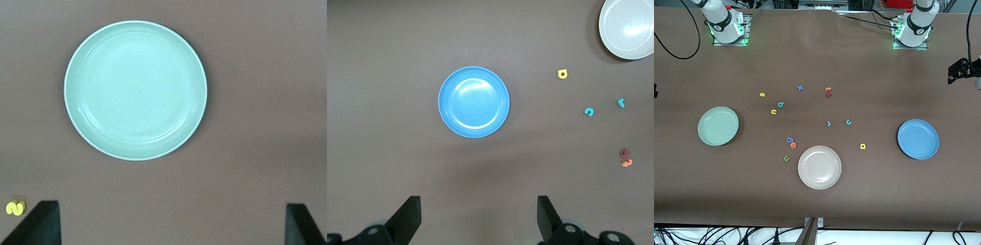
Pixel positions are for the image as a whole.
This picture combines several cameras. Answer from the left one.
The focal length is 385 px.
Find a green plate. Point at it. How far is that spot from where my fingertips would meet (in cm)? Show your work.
Where the fingertips would meet: pixel (176, 211), depth ≈ 16.4 cm
Green plate: pixel (137, 88), depth ≈ 55.4 cm
Ahead = object depth − fingertip depth = 55.4 − 16.4 = 39.0 cm
Right of the fingertips ≈ -8.2 cm
Down from the fingertips ≈ -3.6 cm
Total distance = √(ahead² + right² + down²) = √(39.0² + (-8.2)² + (-3.6)²) = 40.0 cm
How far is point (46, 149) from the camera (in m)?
0.57
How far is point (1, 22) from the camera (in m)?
0.54
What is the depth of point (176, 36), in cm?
52.6
